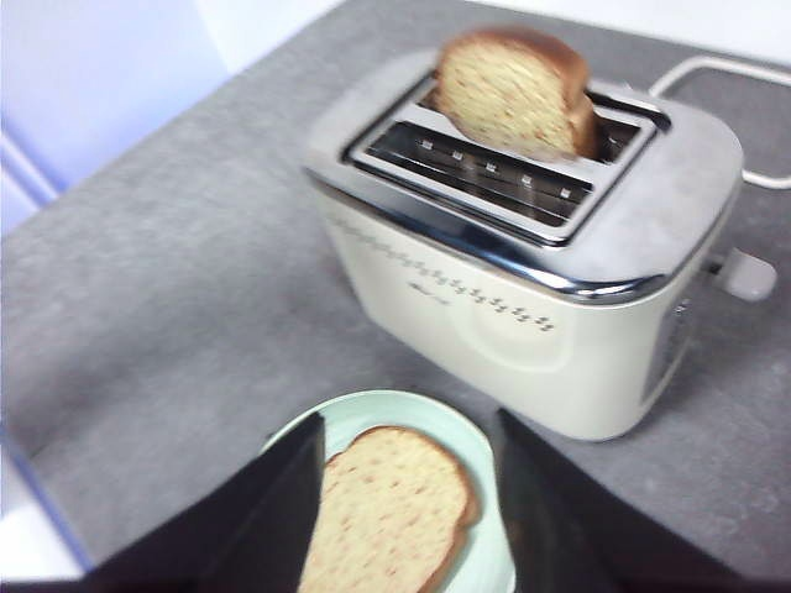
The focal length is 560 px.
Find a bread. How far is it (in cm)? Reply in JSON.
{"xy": [512, 83], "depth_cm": 32.9}
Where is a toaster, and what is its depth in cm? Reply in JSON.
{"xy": [545, 278], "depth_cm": 26.8}
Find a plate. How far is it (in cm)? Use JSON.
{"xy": [485, 565], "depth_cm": 36.2}
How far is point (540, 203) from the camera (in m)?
0.337
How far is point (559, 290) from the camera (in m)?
0.266
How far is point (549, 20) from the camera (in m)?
0.760
